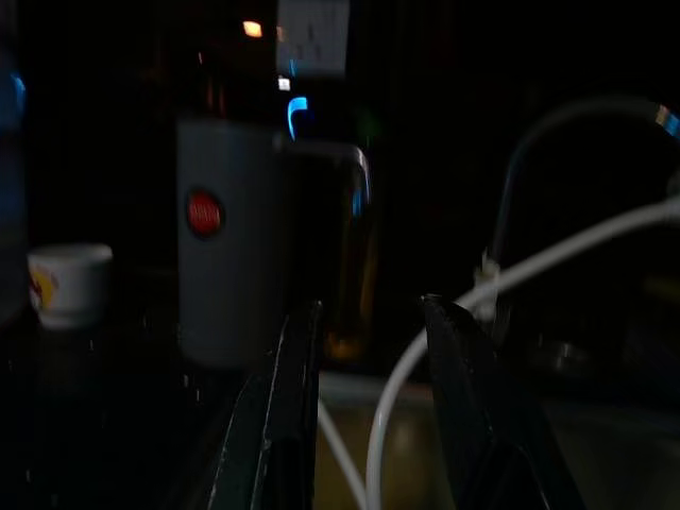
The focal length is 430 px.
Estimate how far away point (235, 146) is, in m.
0.389
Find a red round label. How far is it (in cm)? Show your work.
Location: (204, 209)
Opposite edges: (205, 192), (205, 236)
Size in pixels = 236 - 192 = 44 px
Actual size ≈ 4.1 cm
Distance from the camera = focal length × actual size / size in pixels = 430 × 4.1 / 44 = 40.1 cm
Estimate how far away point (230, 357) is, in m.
0.435
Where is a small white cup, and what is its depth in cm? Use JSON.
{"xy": [69, 273], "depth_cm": 46.5}
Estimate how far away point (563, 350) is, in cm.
51.0
